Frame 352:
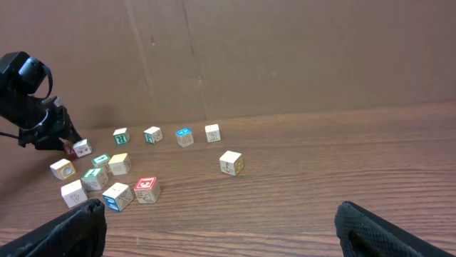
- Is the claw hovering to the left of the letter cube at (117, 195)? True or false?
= false
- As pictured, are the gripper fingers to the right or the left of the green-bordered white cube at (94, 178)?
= right
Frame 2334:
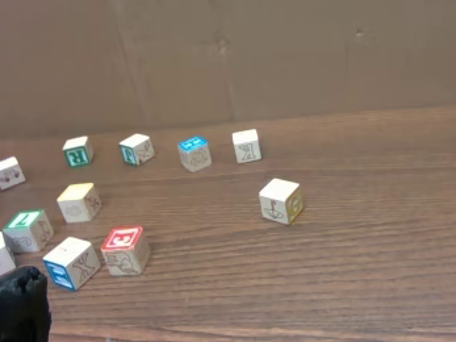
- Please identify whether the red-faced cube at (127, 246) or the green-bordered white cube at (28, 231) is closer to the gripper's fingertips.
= red-faced cube
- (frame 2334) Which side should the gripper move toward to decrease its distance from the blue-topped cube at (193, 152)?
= left
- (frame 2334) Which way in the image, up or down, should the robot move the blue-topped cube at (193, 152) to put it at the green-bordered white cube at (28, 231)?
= down
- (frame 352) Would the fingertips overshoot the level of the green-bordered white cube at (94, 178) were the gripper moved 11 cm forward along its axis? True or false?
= false
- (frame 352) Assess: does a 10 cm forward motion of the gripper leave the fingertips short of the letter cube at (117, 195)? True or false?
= true
